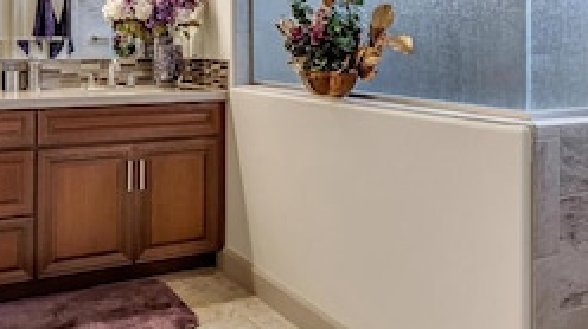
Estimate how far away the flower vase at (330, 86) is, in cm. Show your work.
Opposite edges: (301, 77), (360, 78)
Physical size ≈ 20.1 cm
Size in pixels = √((360 - 301)² + (78 - 77)²) = 59 px
Focal length ≈ 680 px
Distance from the camera = focal length · physical size / size in pixels = 680 · 20.1 / 59 = 231.7 cm
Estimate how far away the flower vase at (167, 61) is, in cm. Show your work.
Opposite edges: (167, 31), (167, 85)
Physical size ≈ 26.3 cm
Size in pixels = 85 - 31 = 54 px
Distance from the camera = focal length · physical size / size in pixels = 680 · 26.3 / 54 = 331.2 cm
